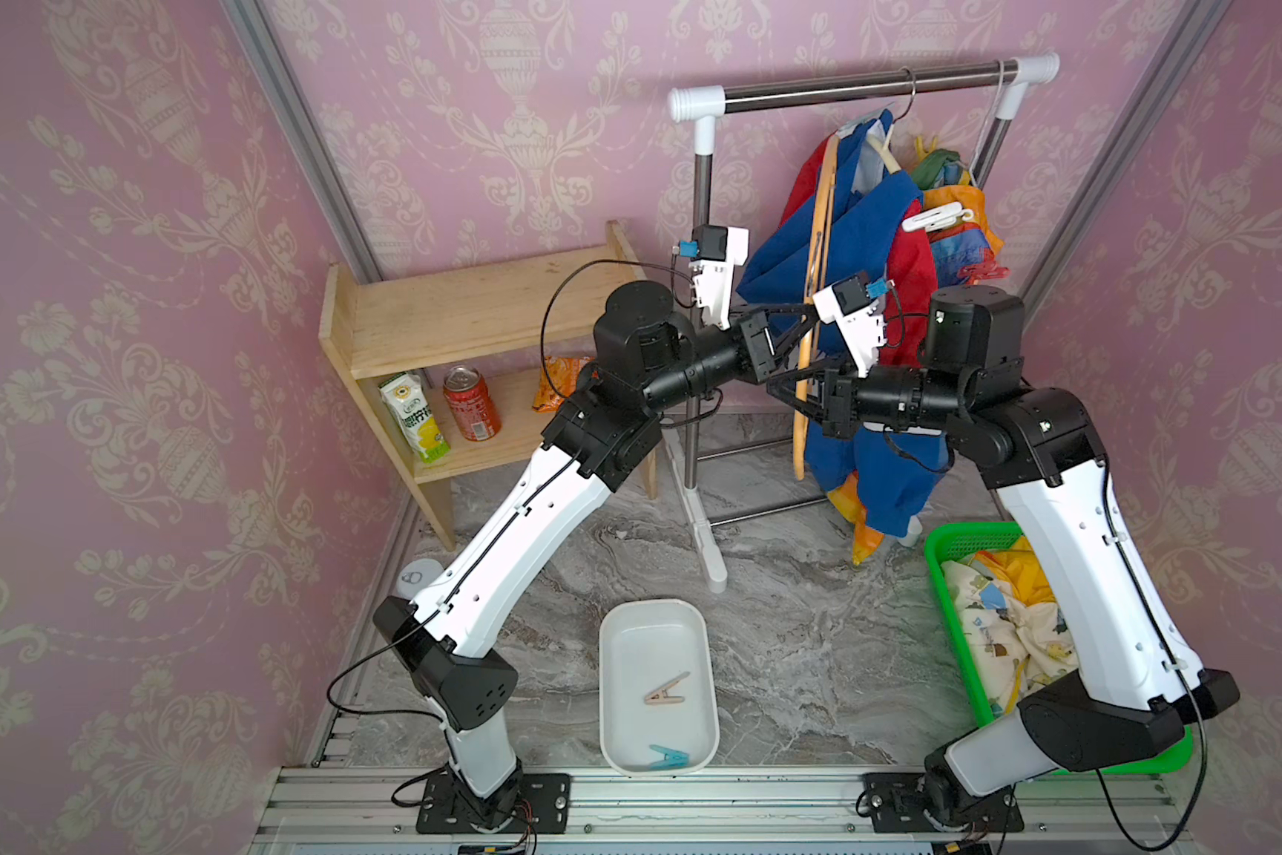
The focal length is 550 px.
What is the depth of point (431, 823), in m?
0.743
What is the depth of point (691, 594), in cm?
95.4
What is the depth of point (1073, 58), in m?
0.746
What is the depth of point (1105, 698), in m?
0.422
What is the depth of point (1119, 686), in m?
0.406
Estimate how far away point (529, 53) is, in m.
0.751
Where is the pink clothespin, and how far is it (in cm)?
(659, 695), 83.6 cm
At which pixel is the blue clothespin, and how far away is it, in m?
(670, 759), 0.787 m
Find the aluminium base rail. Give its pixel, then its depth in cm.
(697, 830), 74.9 cm
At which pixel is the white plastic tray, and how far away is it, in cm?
(659, 684), 85.2 cm
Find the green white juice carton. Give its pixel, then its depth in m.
(406, 394), 0.772 m
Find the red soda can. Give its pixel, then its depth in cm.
(470, 400), 81.9 cm
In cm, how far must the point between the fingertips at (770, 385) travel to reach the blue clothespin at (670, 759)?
55.2
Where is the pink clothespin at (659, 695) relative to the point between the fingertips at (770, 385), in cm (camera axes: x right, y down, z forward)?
-12.6, 43.7, 23.7
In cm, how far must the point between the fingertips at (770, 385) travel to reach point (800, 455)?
9.0
